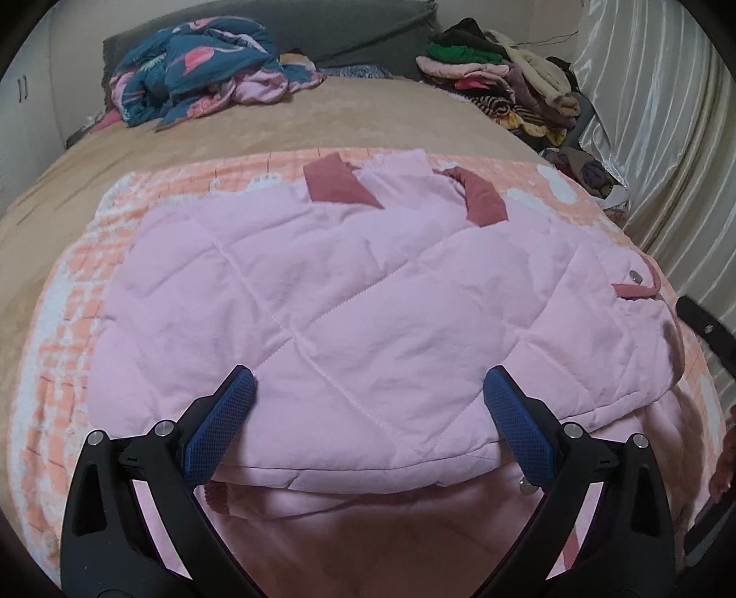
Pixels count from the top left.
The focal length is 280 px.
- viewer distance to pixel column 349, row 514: 10.6 centimetres
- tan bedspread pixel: column 322, row 115
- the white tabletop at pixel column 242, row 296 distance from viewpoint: no white tabletop in view
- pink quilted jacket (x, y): column 331, row 313
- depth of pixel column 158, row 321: 11.6 centimetres
